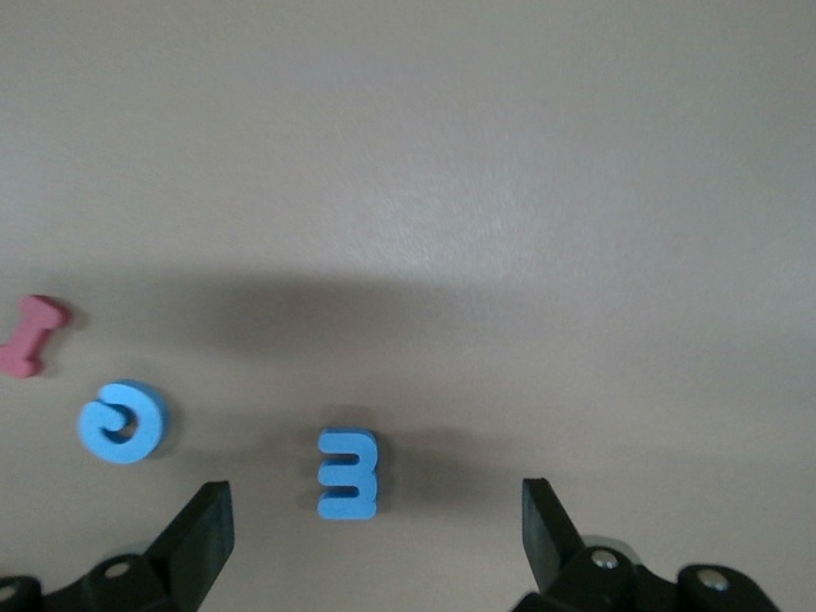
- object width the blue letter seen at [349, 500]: 2 cm
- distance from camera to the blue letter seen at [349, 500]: 20 cm
